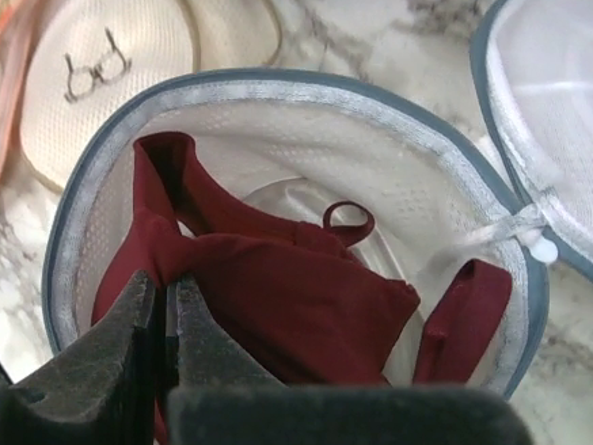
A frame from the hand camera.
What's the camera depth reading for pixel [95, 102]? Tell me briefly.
Roughly 387 mm from the viewpoint.
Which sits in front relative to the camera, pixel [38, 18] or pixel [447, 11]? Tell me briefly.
Pixel [447, 11], by the look of it.
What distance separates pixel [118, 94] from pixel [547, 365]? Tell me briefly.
That's roughly 295 mm.
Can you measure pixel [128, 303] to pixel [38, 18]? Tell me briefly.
About 408 mm.
